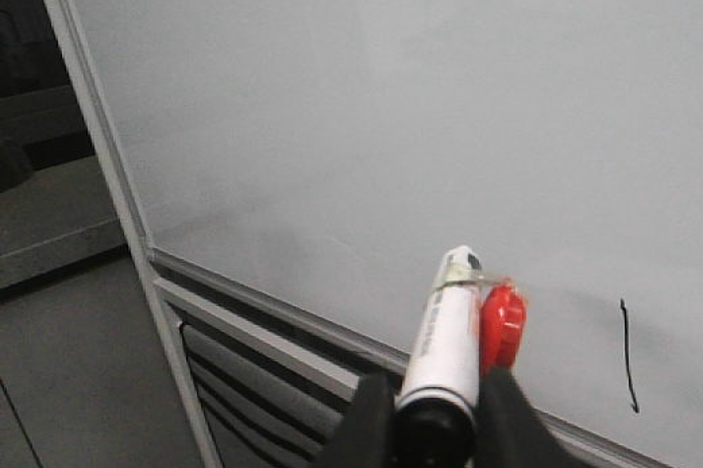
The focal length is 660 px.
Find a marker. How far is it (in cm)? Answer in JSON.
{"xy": [436, 402], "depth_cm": 10.2}
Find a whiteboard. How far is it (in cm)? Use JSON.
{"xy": [628, 116], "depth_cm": 28.1}
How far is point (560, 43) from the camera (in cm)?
29.3
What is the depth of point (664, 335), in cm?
30.6
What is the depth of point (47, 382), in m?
0.90
